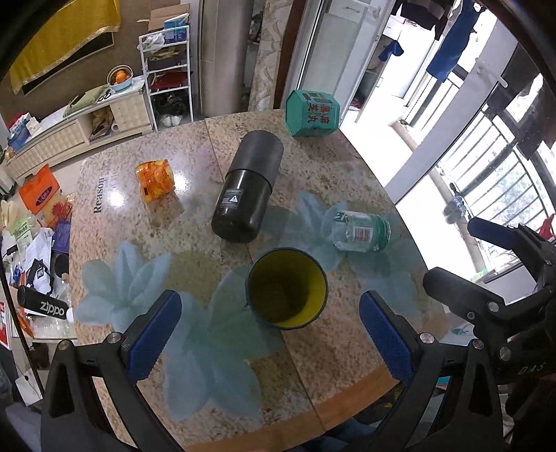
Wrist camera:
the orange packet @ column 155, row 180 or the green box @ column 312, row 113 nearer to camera the orange packet
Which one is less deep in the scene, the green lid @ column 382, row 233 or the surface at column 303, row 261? the surface at column 303, row 261
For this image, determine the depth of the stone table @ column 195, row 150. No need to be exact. roughly 39 cm
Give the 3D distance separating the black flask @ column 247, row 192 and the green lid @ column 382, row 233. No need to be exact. roughly 21 cm
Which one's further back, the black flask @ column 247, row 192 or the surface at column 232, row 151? the surface at column 232, row 151
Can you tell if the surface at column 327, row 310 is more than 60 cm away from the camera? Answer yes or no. no
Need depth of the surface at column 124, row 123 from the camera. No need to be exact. roughly 118 cm
